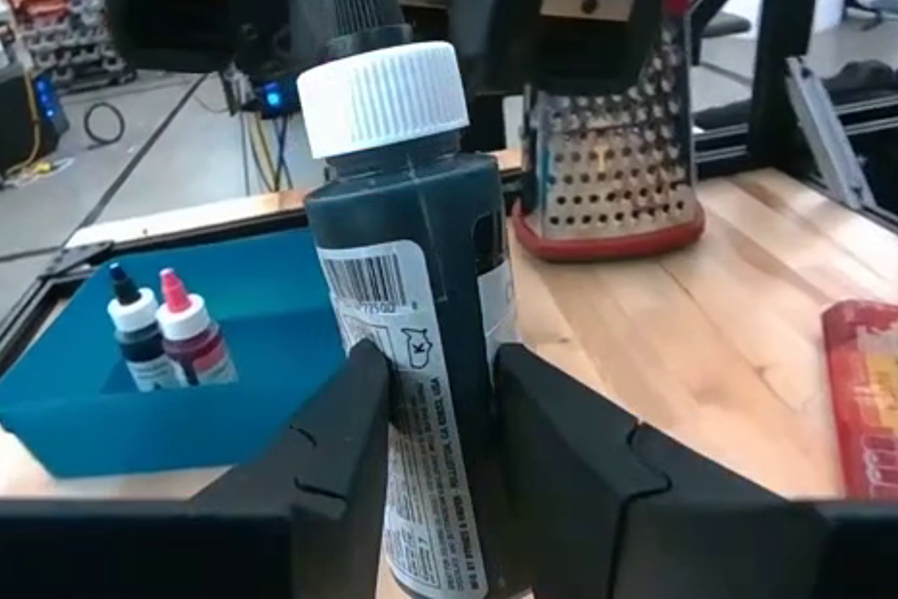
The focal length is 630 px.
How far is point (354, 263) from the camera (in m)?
0.096
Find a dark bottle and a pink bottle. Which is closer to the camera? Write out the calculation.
Dark bottle: at (406, 211), depth ≈ 9.1 cm
Pink bottle: at (196, 348), depth ≈ 36.8 cm
Depths: 9.1 < 36.8
Closer to the camera: dark bottle
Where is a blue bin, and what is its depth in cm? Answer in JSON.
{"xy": [97, 427], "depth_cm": 36.4}
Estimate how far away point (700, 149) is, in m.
0.647
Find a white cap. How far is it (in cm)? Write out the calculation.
Position in the image: (385, 95)
Edges: (305, 114), (459, 81)
Apparent size = √((459 − 305)² + (114 − 81)²) = 157 px
Physical size ≈ 2.5 cm
Distance = focal length × physical size / apparent size = 630 × 2.5 / 157 = 10.0 cm
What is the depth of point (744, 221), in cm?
54.0
